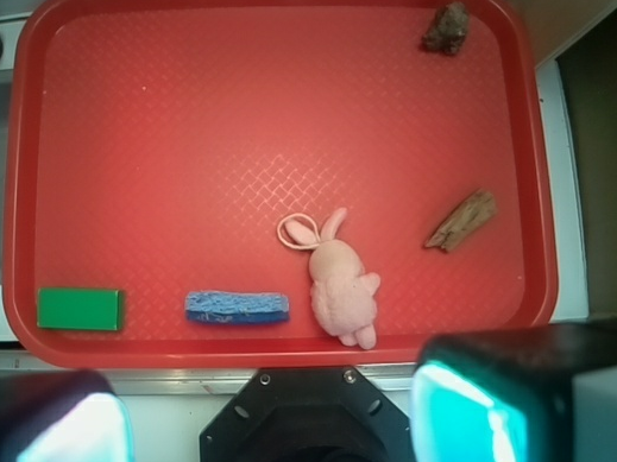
Operator: How far away from the viewer does the pink plush bunny sit? Reply in plain English.
Robot: From the lens, the pink plush bunny is about 27.9 cm away.
Operator: How long is the blue sponge in reality? Reply in plain English.
Robot: Lengthwise, the blue sponge comes in at around 7.5 cm.
Operator: Depth estimate for the green block, please. Reply in plain English.
Robot: From the look of it, the green block is 29.1 cm from the camera.
Operator: How far is the dark rock from me, looking through this camera? Reply in plain English.
Robot: The camera is separated from the dark rock by 30.6 cm.
Operator: So how far is the dark rock @ (x=447, y=29) from the red tray @ (x=211, y=119)? Reply in plain English.
Robot: distance from the dark rock to the red tray is roughly 20.6 cm
Operator: How much jaw opening does the blue sponge require? Reply in plain English.
Robot: The real width of the blue sponge is roughly 2.3 cm.
Operator: How wide do my fingers need to spread to hold the dark rock? Reply in plain English.
Robot: The dark rock measures 3.0 cm across.
Operator: how wide the green block is? Reply in plain English.
Robot: To fit around the green block, the fingers should spread 3.1 cm.
